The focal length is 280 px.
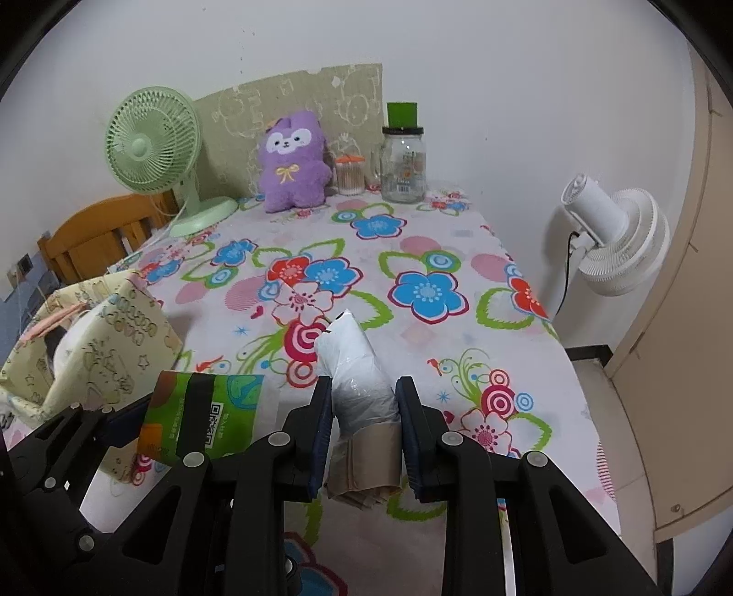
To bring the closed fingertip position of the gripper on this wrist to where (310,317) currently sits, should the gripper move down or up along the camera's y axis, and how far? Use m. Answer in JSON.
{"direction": "up", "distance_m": 0.033}

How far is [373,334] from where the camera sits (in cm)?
24.5

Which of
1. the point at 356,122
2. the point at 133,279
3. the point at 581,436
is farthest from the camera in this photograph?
the point at 356,122

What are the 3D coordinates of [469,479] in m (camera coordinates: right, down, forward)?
(0.026, 0.041, 0.058)

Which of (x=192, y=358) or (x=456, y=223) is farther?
(x=456, y=223)

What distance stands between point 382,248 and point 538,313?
0.675 feet

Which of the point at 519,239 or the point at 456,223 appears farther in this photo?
the point at 519,239

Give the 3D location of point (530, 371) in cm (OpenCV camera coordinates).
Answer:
(13.8, 4.7, 20.1)

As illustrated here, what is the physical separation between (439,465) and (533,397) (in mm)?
158

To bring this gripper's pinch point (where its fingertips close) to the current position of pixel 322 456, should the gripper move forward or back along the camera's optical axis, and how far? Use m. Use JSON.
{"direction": "back", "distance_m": 0.048}

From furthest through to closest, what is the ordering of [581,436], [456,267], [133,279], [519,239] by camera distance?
1. [519,239]
2. [456,267]
3. [133,279]
4. [581,436]

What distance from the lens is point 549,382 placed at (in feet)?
0.62

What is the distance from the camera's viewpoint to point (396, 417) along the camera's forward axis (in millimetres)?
102

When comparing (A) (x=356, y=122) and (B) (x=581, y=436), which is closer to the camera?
(B) (x=581, y=436)

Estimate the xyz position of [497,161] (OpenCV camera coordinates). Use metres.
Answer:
(0.306, -0.351, 0.528)

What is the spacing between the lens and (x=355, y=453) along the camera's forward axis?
90mm

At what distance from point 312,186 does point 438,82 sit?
35.4 centimetres

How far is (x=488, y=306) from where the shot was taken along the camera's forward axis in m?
0.26

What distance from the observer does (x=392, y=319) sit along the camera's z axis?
258 millimetres

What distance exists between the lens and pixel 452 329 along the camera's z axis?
243 mm

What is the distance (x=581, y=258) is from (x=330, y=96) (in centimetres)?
66.3

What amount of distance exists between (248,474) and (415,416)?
0.184 feet

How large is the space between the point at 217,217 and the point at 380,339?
462mm

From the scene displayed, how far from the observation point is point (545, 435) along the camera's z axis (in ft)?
0.52

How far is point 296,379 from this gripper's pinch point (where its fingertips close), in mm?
102

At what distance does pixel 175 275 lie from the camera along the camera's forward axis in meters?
0.36

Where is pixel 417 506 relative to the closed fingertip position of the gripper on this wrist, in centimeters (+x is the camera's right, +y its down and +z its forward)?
(3.0, 7.7, 0.7)
